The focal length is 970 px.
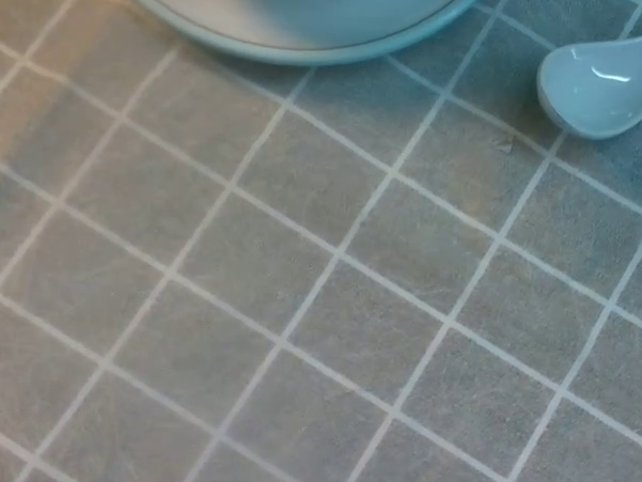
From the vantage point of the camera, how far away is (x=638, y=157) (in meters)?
0.36

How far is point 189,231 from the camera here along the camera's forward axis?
1.199 feet

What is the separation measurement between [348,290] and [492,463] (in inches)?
3.19

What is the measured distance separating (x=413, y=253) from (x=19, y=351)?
0.14 m

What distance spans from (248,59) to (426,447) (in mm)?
162

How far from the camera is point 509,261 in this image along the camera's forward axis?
0.36 meters

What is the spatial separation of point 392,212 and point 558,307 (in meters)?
0.07

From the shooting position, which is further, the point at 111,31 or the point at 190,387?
the point at 111,31

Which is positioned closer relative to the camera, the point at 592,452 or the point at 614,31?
the point at 592,452

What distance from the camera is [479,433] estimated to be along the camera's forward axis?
0.34 meters

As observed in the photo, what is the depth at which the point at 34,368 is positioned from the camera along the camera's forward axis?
35.5 centimetres

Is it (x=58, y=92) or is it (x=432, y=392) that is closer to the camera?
(x=432, y=392)

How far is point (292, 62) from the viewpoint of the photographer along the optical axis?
366 mm

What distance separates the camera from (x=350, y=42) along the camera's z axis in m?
0.37

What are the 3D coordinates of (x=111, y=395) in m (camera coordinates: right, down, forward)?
(-0.072, 0.054, 0.351)

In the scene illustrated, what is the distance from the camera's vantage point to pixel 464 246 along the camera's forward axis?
1.178 feet

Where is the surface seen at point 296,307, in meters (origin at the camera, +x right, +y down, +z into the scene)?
(-0.009, 0.024, 0.356)

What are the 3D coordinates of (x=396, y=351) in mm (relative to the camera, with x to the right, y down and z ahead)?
(27, 40, 350)

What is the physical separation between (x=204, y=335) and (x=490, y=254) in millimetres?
108

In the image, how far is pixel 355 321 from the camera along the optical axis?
35.4cm

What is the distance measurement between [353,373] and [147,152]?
0.372ft
